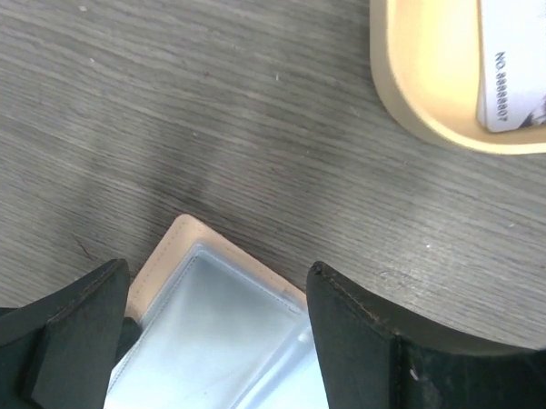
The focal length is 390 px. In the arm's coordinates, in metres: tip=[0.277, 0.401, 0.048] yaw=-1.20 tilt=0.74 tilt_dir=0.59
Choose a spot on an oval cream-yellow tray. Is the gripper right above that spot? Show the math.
Oval cream-yellow tray: pixel (426, 45)
Going straight down, the gripper lands at: (225, 255)
Gap right in the image ≈ 0.077 m
Gap up in the image ≈ 0.085 m
Image right, in the arm's axes = (cos(yaw), sin(yaw)) = (cos(-1.20), sin(-1.20)) = (0.362, -0.932)
Image up, in the arm's axes = (-sin(yaw), cos(yaw)) = (0.932, 0.362)
Move = gap right * image right + gap up * image up = 0.077 * (0.362, -0.932) + 0.085 * (0.932, 0.362) = (0.107, -0.041) m
Target = tip + move = (0.277, 0.401) + (0.107, -0.041) = (0.384, 0.360) m
Length of the move = sqrt(0.107^2 + (-0.041)^2) = 0.115 m
Lined up (within 0.02 m)? 0.115 >= 0.02, so no
